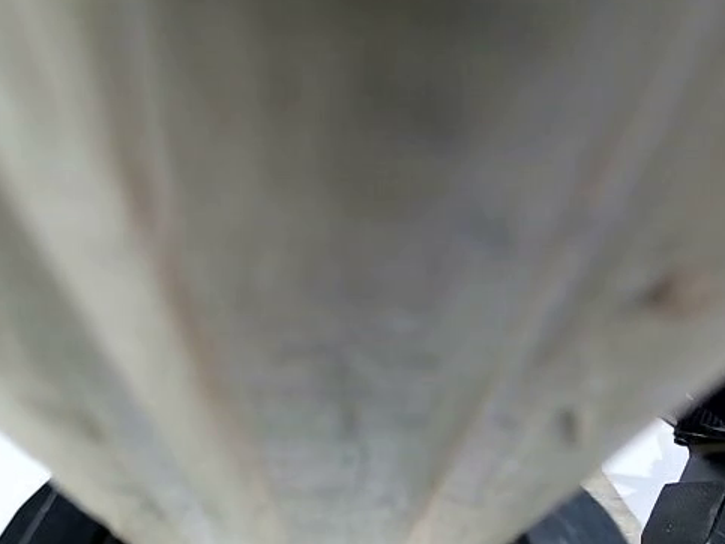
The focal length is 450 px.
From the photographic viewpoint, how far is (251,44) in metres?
0.04

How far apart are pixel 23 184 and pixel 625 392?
0.206 feet

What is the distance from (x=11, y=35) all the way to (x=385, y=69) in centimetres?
3.0

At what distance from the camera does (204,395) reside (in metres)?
0.05

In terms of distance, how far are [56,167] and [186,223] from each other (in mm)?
12

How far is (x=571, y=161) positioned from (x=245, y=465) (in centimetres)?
4.6

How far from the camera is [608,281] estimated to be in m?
0.04

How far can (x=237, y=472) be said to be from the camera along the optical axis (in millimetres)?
51

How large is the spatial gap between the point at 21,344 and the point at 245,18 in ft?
0.12

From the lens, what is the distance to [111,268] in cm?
4.2

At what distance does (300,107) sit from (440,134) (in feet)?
0.04

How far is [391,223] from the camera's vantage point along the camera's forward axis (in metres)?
0.04

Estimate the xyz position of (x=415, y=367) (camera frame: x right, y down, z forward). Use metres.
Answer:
(0.005, 0.010, 0.046)

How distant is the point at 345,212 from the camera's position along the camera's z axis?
4.1cm

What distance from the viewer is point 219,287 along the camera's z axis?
0.139ft

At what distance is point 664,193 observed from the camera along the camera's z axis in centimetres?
4.4

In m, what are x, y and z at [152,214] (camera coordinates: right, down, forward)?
(-0.019, -0.005, 0.041)

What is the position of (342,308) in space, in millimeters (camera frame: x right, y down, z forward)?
(-2, 4, 43)
